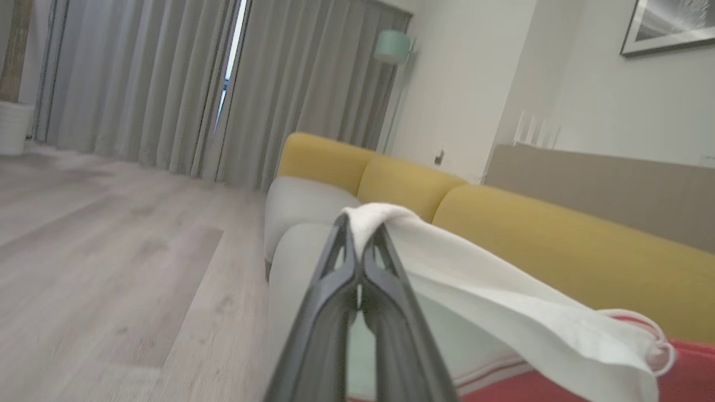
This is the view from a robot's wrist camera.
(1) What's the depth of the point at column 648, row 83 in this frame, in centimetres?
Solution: Its depth is about 130.2 centimetres.
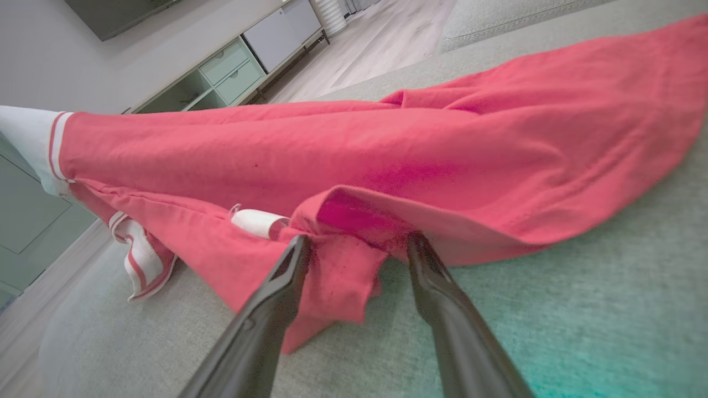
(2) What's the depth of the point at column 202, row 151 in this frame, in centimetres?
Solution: Its depth is about 14.9 centimetres.
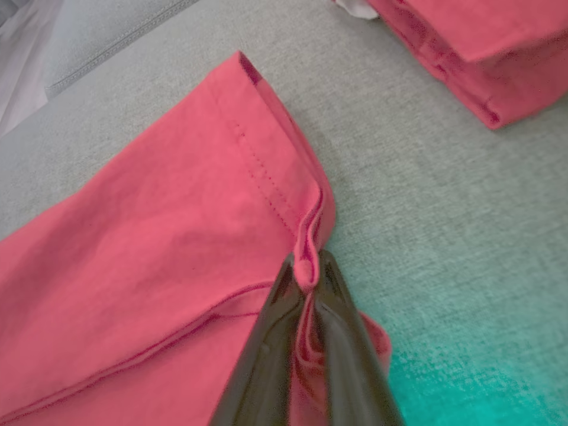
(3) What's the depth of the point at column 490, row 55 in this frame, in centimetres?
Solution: Its depth is about 8.4 centimetres.
